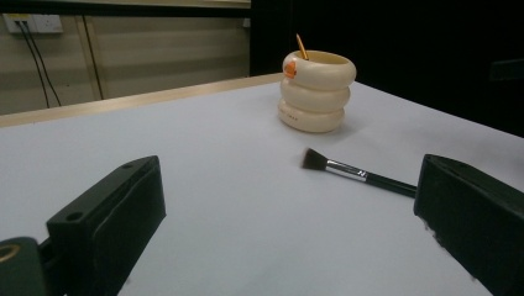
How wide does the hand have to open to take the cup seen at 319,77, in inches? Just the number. 3.8
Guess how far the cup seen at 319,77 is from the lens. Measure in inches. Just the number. 13.4
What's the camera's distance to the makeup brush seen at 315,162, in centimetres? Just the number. 30.6
